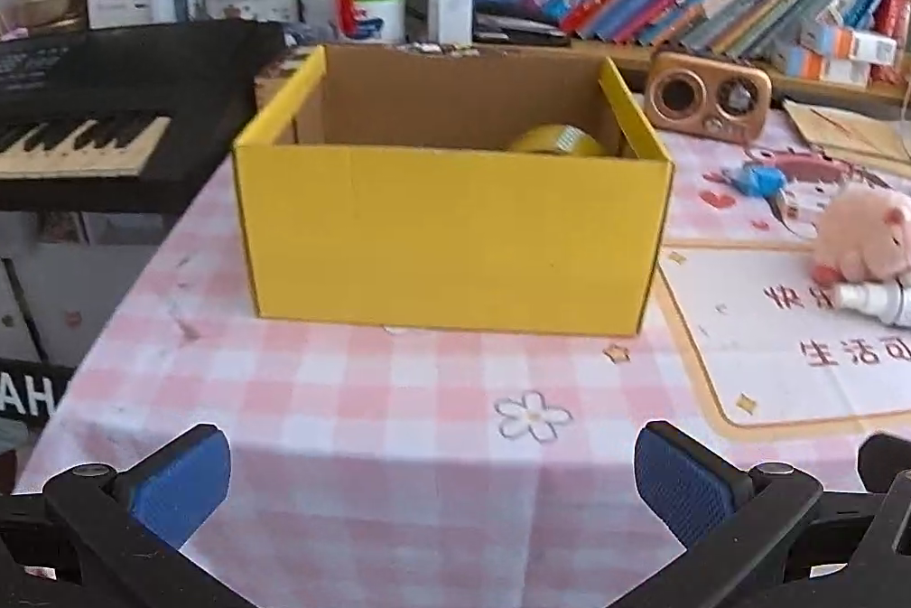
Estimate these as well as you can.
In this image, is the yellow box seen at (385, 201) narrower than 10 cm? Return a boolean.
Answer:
False
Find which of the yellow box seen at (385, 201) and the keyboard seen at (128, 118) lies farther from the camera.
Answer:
Of the yellow box seen at (385, 201) and the keyboard seen at (128, 118), the one farther from the camera is the keyboard.
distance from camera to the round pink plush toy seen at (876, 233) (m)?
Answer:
From where the picture was taken, the round pink plush toy seen at (876, 233) is about 0.40 m away.
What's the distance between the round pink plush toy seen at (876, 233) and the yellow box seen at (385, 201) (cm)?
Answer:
The segment joining the round pink plush toy seen at (876, 233) and the yellow box seen at (385, 201) has a length of 34 cm.
